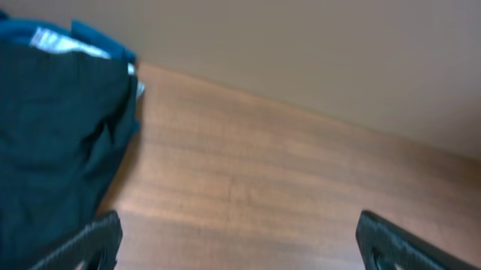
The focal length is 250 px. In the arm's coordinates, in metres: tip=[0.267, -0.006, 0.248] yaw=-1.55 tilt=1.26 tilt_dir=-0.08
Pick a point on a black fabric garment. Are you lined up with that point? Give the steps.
Black fabric garment: pixel (68, 92)
Going straight down, the gripper lands: below the picture
Gap right in the picture ≈ -0.217 m
Gap up in the picture ≈ 0.270 m
Picture right, in the arm's axes = (cos(yaw), sin(yaw)) = (cos(-1.55), sin(-1.55)) = (0.021, -1.000)
Picture up, in the arm's axes = (-sin(yaw), cos(yaw)) = (1.000, 0.021)
Move = gap right × picture right + gap up × picture up = -0.217 × (0.021, -1.000) + 0.270 × (1.000, 0.021) = (0.265, 0.223) m
Goal = tip + move = (0.267, -0.006) + (0.265, 0.223) = (0.532, 0.217) m
Length of the move = √(0.265² + 0.223²) = 0.346 m
Lined up (within 0.02 m)? 0.346 ≥ 0.02, so no
